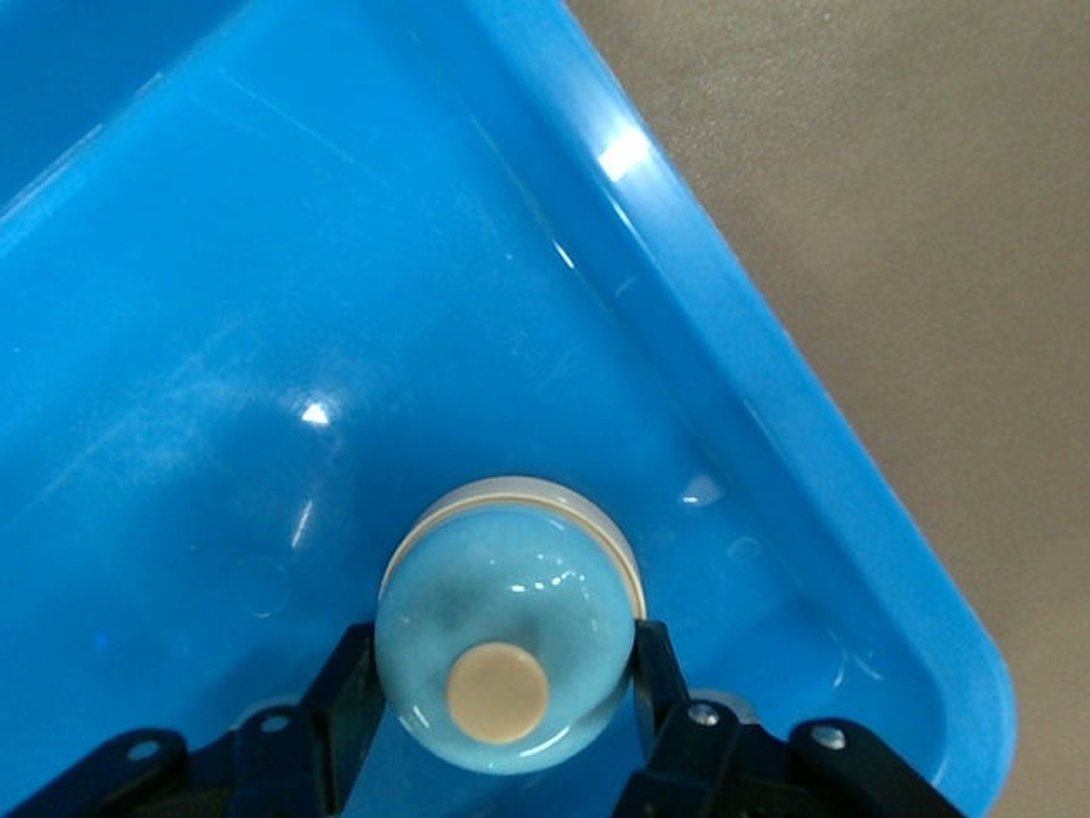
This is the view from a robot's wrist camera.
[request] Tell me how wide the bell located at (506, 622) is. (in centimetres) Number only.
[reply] 5.4
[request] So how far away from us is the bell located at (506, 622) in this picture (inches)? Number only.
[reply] 5.1
